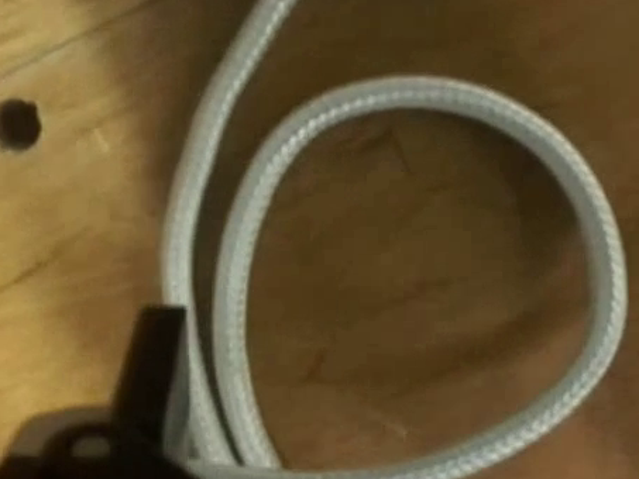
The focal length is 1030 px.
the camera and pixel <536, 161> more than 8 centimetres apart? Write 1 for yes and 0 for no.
1
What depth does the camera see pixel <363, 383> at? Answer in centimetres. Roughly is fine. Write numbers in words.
twenty centimetres
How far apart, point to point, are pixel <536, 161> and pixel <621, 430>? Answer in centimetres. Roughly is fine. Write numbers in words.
five centimetres
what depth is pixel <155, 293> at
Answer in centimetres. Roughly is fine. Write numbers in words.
nineteen centimetres
